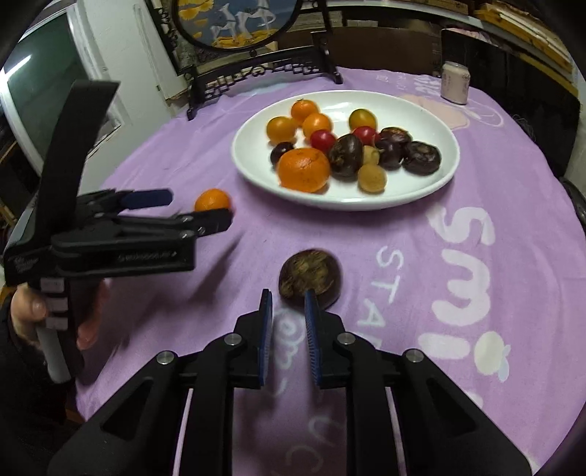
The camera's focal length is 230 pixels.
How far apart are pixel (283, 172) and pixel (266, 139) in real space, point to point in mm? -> 114
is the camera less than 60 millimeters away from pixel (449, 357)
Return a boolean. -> False
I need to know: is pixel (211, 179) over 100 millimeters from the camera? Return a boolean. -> True
